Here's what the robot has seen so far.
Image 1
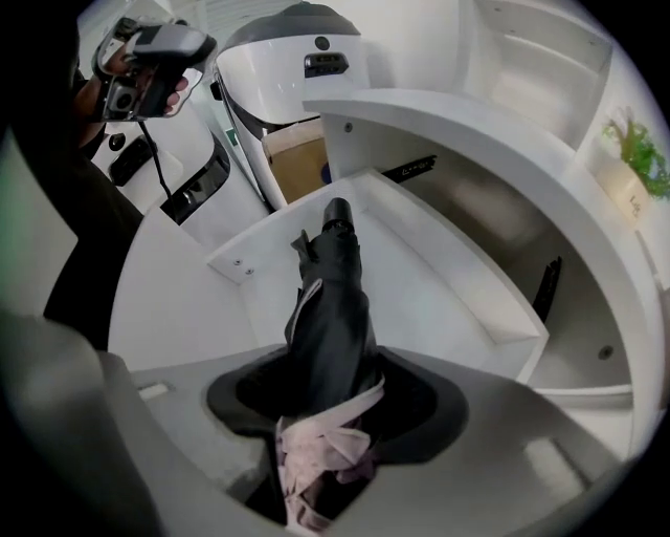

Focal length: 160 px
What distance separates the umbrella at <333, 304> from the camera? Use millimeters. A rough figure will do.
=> 100
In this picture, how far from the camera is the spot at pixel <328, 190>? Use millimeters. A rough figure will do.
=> 233
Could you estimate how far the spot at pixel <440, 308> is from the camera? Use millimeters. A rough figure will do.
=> 206
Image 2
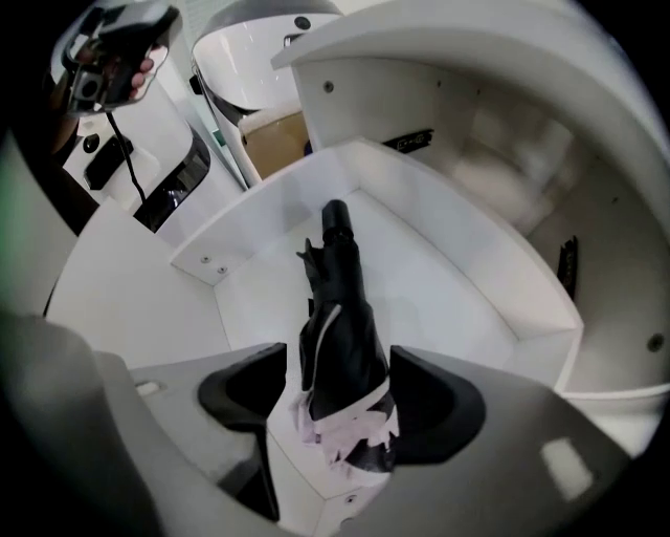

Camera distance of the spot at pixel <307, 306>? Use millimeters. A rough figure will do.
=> 179
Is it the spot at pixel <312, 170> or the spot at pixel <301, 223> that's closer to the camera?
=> spot at pixel <312, 170>
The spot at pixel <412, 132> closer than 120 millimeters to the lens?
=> no
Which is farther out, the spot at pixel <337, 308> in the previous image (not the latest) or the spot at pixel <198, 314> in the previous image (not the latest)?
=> spot at pixel <198, 314> in the previous image (not the latest)
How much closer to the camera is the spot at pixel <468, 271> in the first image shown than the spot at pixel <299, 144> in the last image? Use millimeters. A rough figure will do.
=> 94
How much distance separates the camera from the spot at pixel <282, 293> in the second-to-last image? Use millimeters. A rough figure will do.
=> 245
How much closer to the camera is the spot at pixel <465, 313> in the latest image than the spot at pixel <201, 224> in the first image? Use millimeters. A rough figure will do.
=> 342
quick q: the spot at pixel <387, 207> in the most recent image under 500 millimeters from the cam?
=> yes
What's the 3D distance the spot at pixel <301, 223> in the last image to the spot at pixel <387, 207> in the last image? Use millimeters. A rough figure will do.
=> 132
